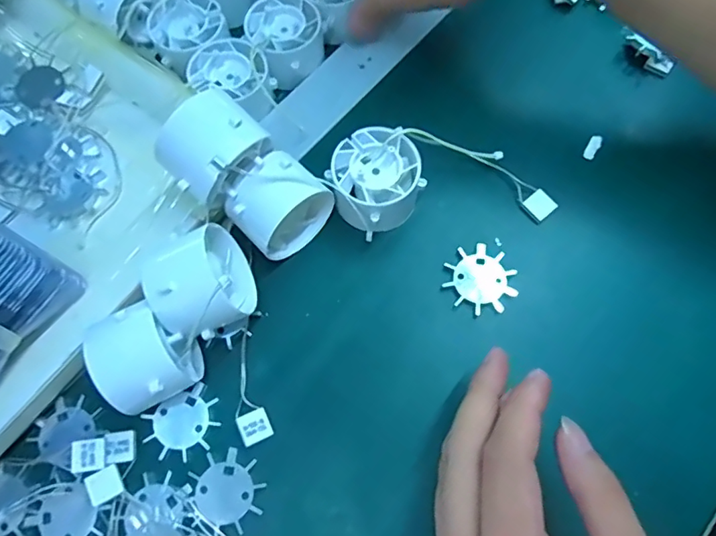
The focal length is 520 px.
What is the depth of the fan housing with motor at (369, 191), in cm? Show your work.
Opposite edges: (352, 134), (401, 225)
Real size ≈ 6.0 cm
Apparent size = √((401 - 352)² + (225 - 134)²) = 103 px
Distance = focal length × real size / apparent size = 520 × 6.0 / 103 = 30.3 cm
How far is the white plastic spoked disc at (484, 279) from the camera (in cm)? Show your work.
Opposite edges: (441, 287), (513, 287)
Real size ≈ 4.1 cm
Apparent size = 513 - 441 = 72 px
Distance = focal length × real size / apparent size = 520 × 4.1 / 72 = 29.6 cm
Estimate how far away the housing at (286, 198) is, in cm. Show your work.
Opposite edges: (243, 175), (313, 238)
Real size ≈ 5.2 cm
Apparent size = √((313 - 243)² + (238 - 175)²) = 94 px
Distance = focal length × real size / apparent size = 520 × 5.2 / 94 = 28.8 cm
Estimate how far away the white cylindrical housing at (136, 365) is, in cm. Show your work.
Opposite edges: (97, 391), (196, 340)
Real size ≈ 5.6 cm
Apparent size = √((196 - 97)² + (391 - 340)²) = 111 px
Distance = focal length × real size / apparent size = 520 × 5.6 / 111 = 26.2 cm
